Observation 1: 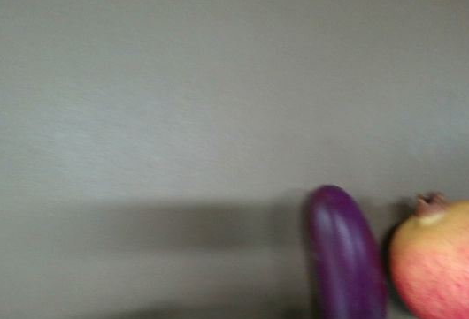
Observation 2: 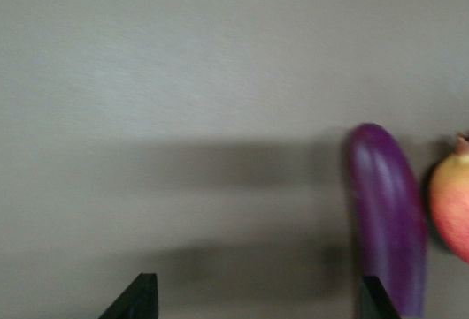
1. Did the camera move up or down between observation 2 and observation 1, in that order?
Up.
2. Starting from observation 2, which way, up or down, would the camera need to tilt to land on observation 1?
Up.
